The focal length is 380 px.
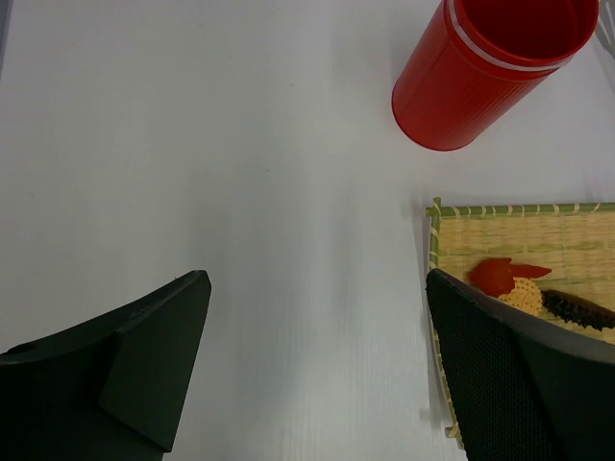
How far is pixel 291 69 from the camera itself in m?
0.40

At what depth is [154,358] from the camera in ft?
0.33

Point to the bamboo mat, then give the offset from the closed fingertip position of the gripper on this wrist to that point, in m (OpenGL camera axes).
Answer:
(538, 235), offset (0.229, 0.014, -0.230)

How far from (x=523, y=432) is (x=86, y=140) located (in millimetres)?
416

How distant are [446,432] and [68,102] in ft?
1.56

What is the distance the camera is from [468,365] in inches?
4.28

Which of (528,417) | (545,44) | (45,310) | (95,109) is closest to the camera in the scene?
(528,417)

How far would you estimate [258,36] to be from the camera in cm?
40.6

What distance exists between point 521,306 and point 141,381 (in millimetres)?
358

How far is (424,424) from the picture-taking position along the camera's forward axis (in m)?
0.34

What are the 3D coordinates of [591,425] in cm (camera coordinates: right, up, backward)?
(4.6, -3.2, -6.1)

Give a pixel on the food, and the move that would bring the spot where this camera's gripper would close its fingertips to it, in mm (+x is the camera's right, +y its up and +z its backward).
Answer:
(500,274), offset (176, -21, -202)

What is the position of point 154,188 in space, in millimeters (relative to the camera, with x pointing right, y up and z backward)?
(-154, 41, -364)

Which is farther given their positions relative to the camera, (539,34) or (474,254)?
(474,254)

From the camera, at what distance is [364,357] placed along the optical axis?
0.35 meters

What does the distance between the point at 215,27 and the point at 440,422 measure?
0.46 metres

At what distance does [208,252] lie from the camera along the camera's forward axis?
0.36 m

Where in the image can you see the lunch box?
(490, 67)

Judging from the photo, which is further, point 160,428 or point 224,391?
point 224,391

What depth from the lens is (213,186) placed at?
0.37m
